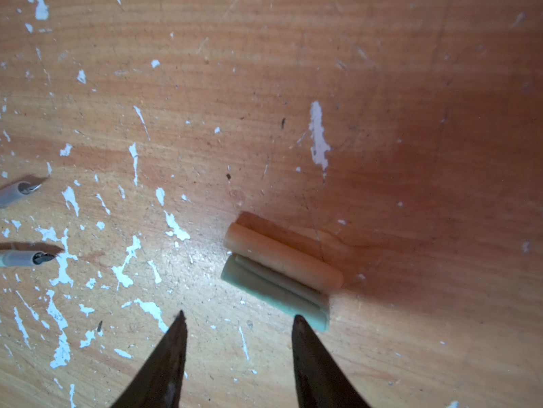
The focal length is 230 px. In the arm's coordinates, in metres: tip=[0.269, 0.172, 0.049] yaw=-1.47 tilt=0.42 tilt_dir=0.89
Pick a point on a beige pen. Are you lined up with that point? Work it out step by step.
Beige pen: pixel (1, 199)
Spot straight below the gripper: (250, 295)
Offset right in the image ≈ -0.179 m
Offset up in the image ≈ 0.037 m
Image right, in the arm's axes = (cos(yaw), sin(yaw)) = (cos(-1.47), sin(-1.47)) = (0.101, -0.995)
Image up, in the arm's axes = (-sin(yaw), cos(yaw)) = (0.995, 0.101)
Move = offset right × image right + offset up × image up = -0.179 × (0.101, -0.995) + 0.037 × (0.995, 0.101) = (0.019, 0.182) m
New position = tip + move = (0.269, 0.172) + (0.019, 0.182) = (0.288, 0.354) m
Length of the move = √(0.019² + 0.182²) = 0.183 m
Lined up (within 0.02 m)? 0.183 ≥ 0.02, so no
